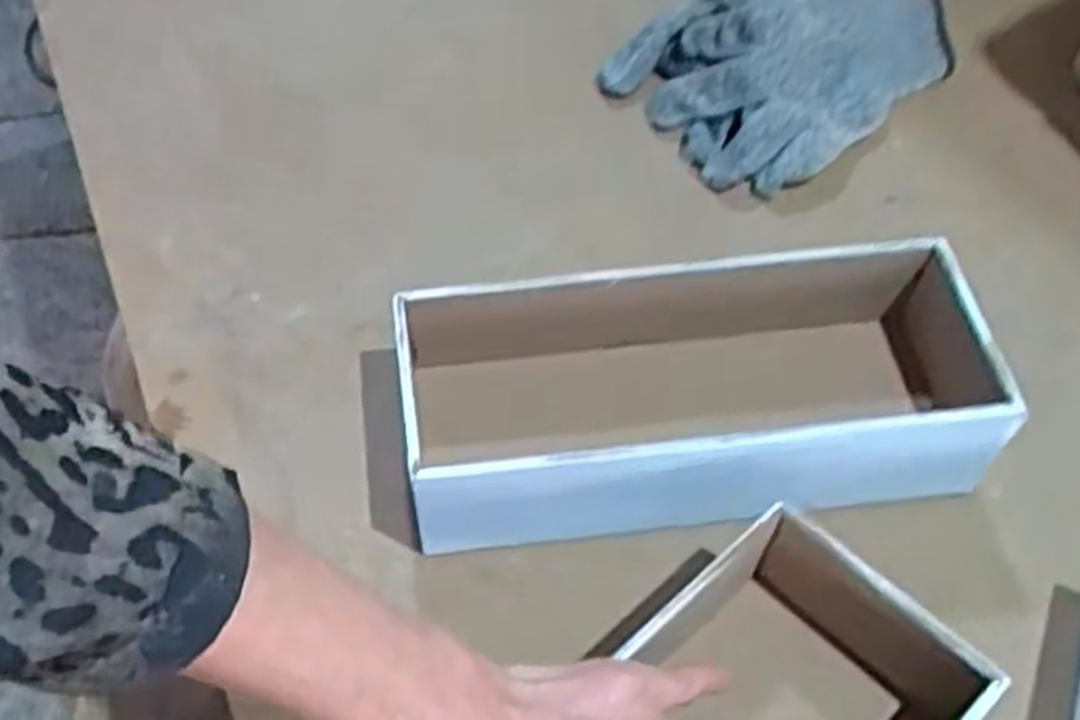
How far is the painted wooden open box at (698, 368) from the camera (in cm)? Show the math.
Edges: (404, 424), (1003, 357)
True span: about 27.9 cm
Span in pixels = sqrt((1003 - 404)^2 + (424 - 357)^2) = 603 px
Focal length: about 1050 px
Distance = focal length * true span / span in pixels = 1050 * 27.9 / 603 = 48.6 cm
